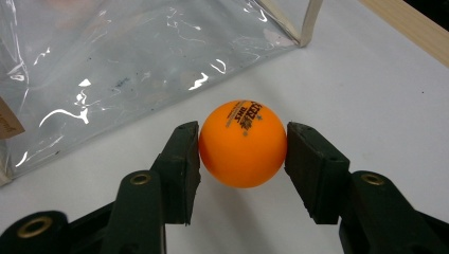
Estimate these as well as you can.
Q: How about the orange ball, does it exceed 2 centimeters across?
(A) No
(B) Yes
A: (B)
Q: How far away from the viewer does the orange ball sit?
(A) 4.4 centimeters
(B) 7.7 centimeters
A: (B)
